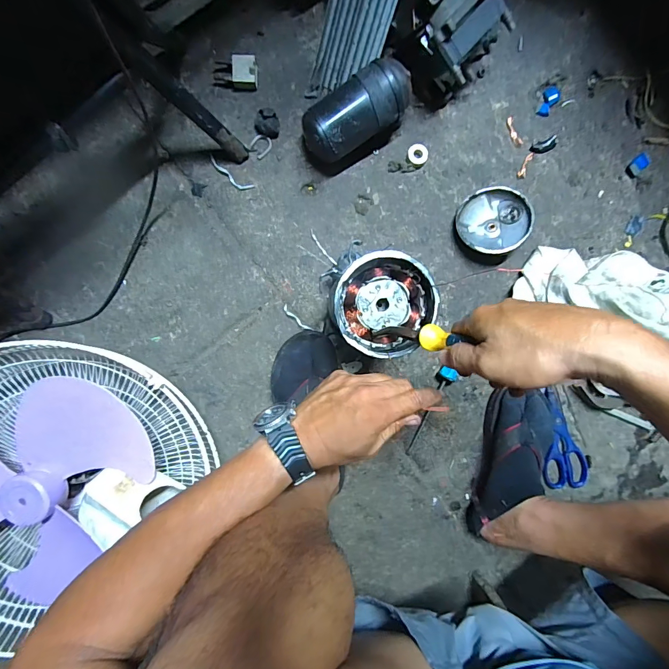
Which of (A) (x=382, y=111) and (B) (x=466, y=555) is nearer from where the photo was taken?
(A) (x=382, y=111)

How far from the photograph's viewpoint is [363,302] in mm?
432

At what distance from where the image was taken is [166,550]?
0.305m

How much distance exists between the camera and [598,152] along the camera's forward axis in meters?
0.604

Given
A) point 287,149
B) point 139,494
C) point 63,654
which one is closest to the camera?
point 63,654

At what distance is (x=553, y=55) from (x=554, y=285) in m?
0.371

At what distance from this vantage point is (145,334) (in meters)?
0.610

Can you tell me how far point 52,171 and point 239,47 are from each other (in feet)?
1.155

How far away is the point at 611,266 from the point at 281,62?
0.592 metres

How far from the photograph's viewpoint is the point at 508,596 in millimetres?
713

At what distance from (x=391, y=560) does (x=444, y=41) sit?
78.7 cm

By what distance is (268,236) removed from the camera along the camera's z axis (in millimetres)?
596

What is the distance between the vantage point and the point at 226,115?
58.4 centimetres

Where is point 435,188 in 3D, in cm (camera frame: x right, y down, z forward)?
(16.3, -23.4, 60.1)

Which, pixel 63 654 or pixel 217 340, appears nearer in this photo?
pixel 63 654

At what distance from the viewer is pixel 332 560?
0.968ft

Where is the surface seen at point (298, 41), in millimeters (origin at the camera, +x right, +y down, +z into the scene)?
(-55, -450, 574)

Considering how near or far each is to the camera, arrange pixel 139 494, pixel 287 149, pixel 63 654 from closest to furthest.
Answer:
pixel 63 654, pixel 139 494, pixel 287 149

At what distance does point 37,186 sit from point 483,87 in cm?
72.5

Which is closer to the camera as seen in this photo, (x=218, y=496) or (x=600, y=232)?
(x=218, y=496)

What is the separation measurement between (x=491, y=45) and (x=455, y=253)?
329 mm

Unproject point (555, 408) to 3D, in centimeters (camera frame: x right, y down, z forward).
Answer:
(36.1, 12.1, 60.9)

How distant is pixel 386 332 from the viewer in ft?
1.412
